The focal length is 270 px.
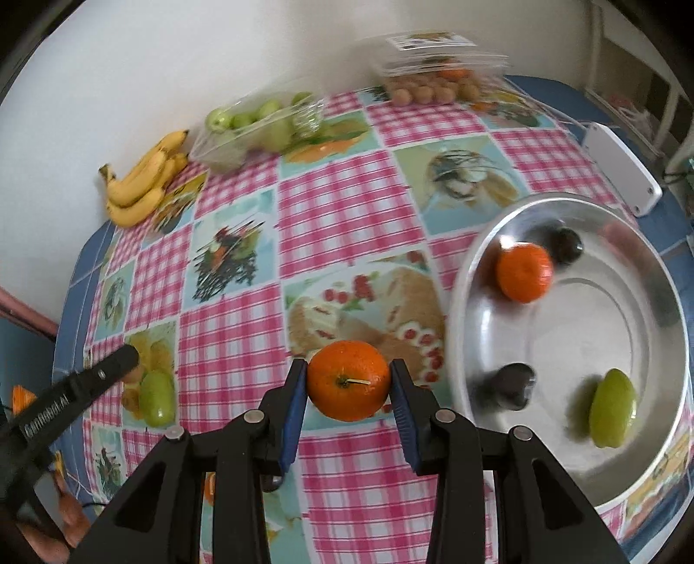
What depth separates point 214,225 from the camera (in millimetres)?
270

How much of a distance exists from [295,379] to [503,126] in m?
0.330

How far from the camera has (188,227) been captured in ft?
0.935

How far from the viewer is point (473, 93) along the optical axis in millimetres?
242

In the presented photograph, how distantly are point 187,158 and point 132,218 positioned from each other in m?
0.142

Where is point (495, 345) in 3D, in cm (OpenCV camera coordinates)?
(9.8, 3.1, 15.1)

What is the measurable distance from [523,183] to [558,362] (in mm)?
163

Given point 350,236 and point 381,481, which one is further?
point 350,236

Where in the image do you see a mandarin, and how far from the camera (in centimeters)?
(349, 381), 10.2 centimeters

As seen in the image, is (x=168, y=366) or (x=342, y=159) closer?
(x=168, y=366)

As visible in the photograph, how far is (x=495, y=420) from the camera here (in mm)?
132

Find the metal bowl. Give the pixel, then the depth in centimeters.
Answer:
(469, 278), 14.3 centimeters

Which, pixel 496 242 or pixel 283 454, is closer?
pixel 283 454

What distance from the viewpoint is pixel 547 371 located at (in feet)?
0.445

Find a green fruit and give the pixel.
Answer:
[614,408]

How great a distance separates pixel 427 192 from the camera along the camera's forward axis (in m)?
0.212

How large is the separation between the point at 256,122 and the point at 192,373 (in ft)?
0.906

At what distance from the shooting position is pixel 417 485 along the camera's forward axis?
132 millimetres

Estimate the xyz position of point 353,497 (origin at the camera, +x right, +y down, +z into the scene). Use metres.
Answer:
(0.005, 0.131, 0.139)

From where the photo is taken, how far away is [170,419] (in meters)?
0.183
